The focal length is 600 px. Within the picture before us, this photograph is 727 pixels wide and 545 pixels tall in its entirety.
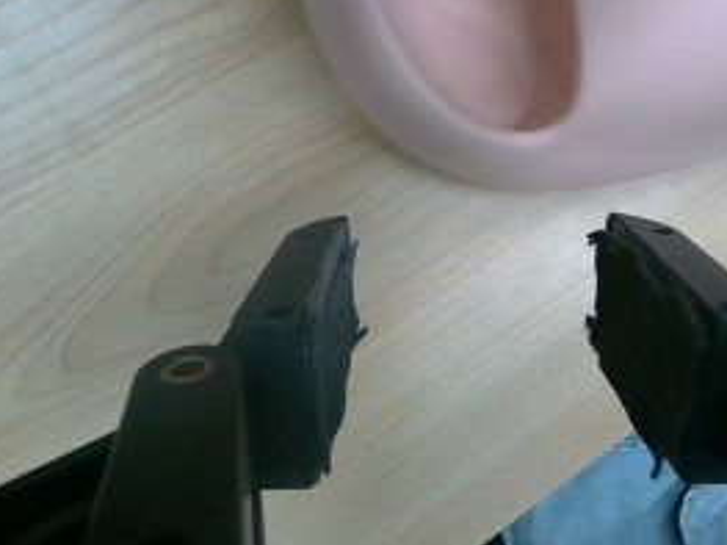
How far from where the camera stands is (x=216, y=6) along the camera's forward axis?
7.18 inches

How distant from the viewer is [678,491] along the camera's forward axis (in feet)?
0.915

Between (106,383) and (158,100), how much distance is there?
0.279 ft

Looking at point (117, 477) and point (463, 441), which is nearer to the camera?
point (117, 477)

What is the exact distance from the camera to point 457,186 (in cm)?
19.4

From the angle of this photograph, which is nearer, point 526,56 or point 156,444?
point 156,444

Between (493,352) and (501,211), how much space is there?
48mm

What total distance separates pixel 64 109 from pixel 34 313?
0.195 ft

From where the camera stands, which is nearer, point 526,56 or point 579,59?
point 579,59

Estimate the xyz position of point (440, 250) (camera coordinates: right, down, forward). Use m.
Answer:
(0.026, -0.007, 0.195)

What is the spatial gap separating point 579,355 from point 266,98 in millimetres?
133

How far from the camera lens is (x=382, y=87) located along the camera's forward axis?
0.536 feet

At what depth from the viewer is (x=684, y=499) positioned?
274 millimetres

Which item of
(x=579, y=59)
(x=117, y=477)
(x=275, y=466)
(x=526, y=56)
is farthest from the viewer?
(x=526, y=56)

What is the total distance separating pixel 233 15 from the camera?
18.3 centimetres

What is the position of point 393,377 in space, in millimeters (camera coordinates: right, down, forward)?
(11, 35, 198)

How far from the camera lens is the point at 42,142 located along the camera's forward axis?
182mm

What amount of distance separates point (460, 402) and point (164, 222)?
0.109 meters

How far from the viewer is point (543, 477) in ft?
0.676

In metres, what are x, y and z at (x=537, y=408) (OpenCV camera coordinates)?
(0.061, 0.047, 0.203)

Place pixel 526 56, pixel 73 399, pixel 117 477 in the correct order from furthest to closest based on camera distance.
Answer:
pixel 73 399 → pixel 526 56 → pixel 117 477

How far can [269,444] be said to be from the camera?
0.084 meters

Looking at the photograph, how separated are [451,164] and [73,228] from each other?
0.112 meters
